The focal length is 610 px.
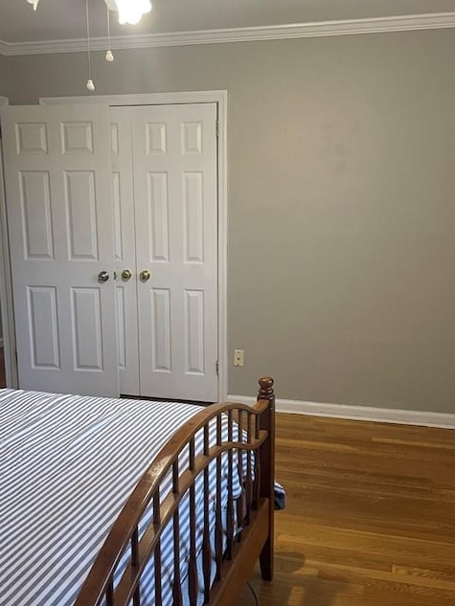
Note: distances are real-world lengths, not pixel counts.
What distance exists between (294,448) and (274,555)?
1.07m

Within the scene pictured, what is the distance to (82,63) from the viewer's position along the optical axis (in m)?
4.10

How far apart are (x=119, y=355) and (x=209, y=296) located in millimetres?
817

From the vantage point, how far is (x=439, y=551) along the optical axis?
2539 mm

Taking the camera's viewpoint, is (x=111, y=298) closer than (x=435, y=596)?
No

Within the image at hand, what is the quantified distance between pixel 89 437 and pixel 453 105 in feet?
9.44

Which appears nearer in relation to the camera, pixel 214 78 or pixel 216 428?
pixel 216 428

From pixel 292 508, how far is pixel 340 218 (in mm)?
1833

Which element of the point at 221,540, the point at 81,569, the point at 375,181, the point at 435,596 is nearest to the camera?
the point at 81,569

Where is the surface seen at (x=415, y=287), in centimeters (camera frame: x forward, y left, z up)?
(377, -117, 9)

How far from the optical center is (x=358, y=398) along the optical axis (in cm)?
398

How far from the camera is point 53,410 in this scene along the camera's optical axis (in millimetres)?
2285

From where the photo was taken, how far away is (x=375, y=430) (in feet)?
12.5

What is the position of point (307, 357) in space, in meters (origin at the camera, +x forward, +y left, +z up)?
(4.02, -0.54, -0.36)

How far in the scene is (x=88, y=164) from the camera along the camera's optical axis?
4048 mm

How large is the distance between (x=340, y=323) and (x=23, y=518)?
2747 mm

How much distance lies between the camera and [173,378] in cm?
428

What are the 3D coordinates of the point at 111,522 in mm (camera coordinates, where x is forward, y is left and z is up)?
(1501, 290, -549)

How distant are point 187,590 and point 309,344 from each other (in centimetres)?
258

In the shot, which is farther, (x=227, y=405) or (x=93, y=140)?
(x=93, y=140)

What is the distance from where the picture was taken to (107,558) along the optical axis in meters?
1.11

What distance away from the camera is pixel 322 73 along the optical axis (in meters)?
3.74

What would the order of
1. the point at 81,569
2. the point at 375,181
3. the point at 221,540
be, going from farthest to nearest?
the point at 375,181 > the point at 221,540 > the point at 81,569
